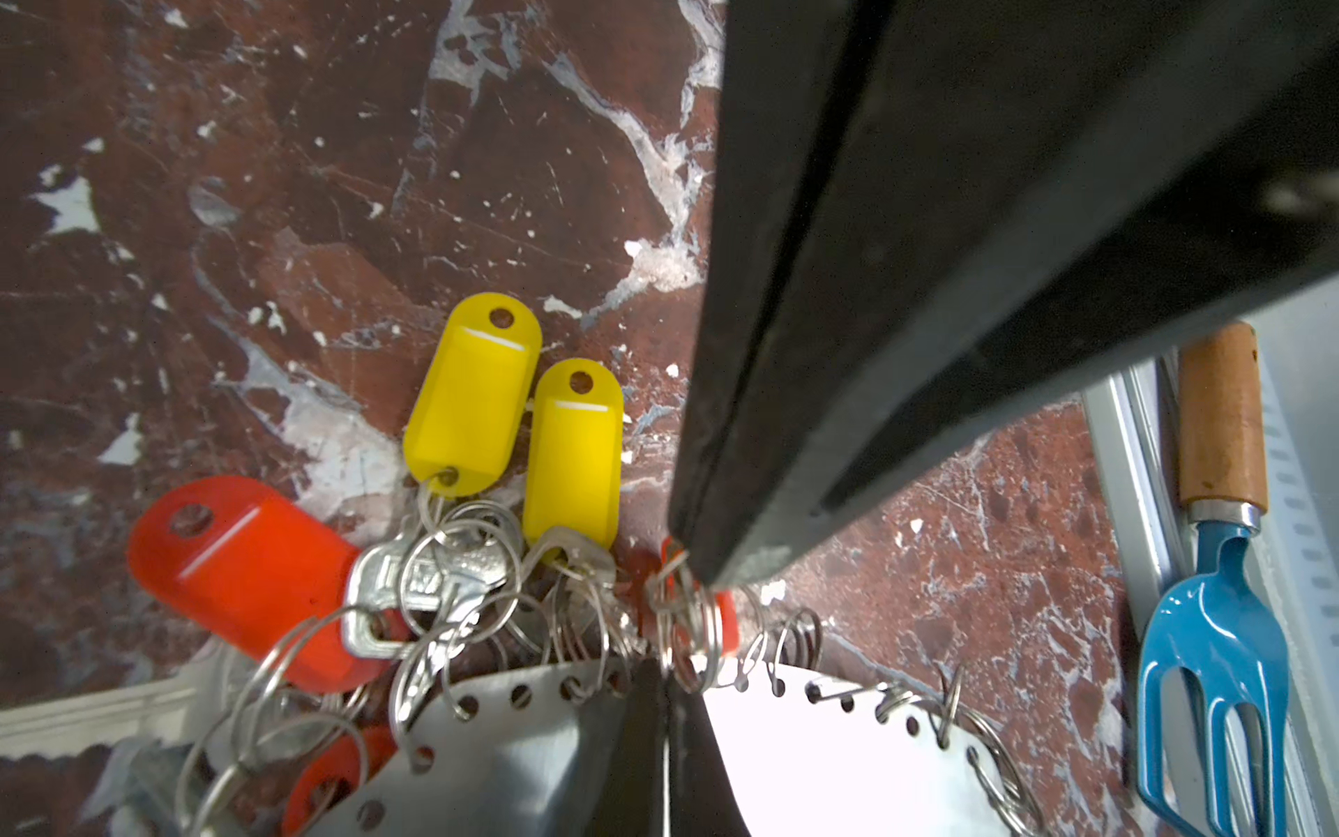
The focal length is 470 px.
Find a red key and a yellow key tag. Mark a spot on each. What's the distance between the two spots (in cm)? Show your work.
Red key: pixel (234, 556), depth ≈ 8.4 cm
Yellow key tag: pixel (476, 385), depth ≈ 10.7 cm
Gap in the image plane ≈ 4.5 cm
Depth gap = 10.7 - 8.4 = 2.3 cm
Distance = √(gap in the image plane² + depth gap²) = √(4.5² + 2.3²) = 5.1 cm
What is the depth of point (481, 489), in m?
0.105
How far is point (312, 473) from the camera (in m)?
0.099
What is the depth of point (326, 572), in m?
0.089
